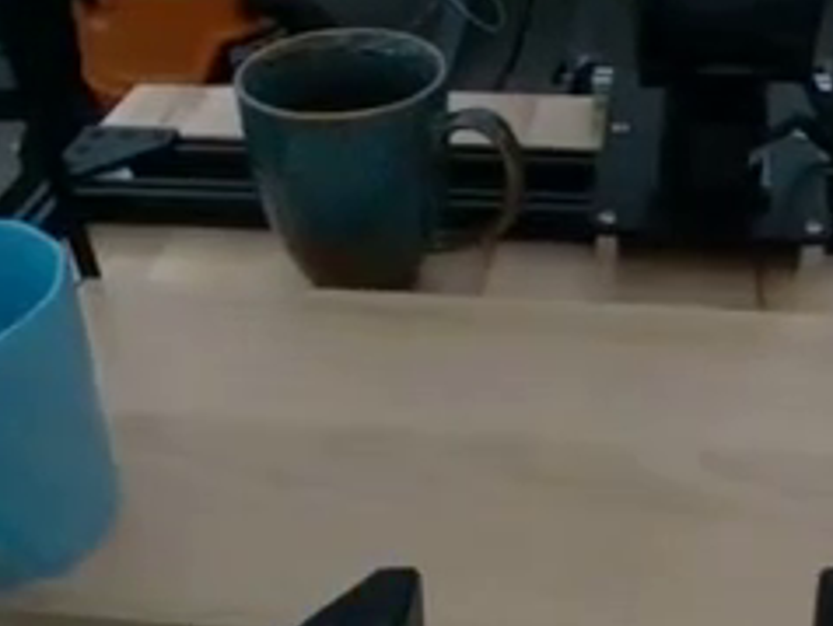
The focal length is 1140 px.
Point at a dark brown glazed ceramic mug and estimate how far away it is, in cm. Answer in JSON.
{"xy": [358, 145], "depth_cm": 50.7}
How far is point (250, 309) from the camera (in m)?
0.50
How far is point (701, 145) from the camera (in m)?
0.58
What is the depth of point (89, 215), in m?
0.64
